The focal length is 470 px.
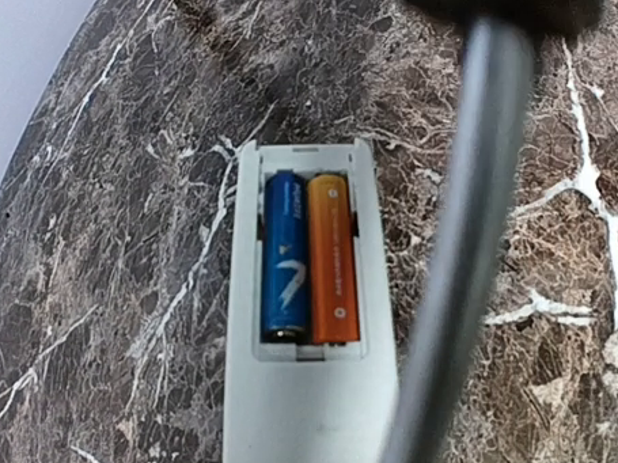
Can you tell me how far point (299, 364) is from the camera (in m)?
0.091

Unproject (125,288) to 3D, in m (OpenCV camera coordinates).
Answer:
(-0.129, 0.040, 0.310)

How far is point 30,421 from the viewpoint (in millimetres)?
306

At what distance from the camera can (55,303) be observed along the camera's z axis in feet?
1.122

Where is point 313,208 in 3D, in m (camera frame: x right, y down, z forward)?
(0.001, -0.006, 0.114)

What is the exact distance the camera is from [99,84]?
0.453m

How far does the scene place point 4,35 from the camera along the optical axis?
0.498m

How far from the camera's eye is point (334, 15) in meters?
0.327

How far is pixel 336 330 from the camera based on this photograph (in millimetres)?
96

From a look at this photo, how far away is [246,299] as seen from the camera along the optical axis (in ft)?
0.327

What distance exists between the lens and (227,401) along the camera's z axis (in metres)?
0.087

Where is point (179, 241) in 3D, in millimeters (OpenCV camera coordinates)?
(-86, 6, 304)

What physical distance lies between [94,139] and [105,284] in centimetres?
16.4

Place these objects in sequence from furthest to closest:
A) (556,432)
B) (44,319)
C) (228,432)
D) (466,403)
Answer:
(44,319) > (466,403) > (556,432) > (228,432)

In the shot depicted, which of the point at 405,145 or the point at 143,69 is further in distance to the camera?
the point at 143,69

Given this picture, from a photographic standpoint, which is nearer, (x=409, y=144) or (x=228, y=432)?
(x=228, y=432)

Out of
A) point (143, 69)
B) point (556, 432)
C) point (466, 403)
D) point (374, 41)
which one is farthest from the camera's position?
point (143, 69)

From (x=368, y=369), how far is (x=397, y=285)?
0.462 ft

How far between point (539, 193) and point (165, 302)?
0.758 ft

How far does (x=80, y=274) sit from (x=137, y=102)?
165mm

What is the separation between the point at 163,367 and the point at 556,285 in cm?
22.5

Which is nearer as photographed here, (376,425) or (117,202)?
(376,425)

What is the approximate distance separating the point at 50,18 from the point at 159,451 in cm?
61.0
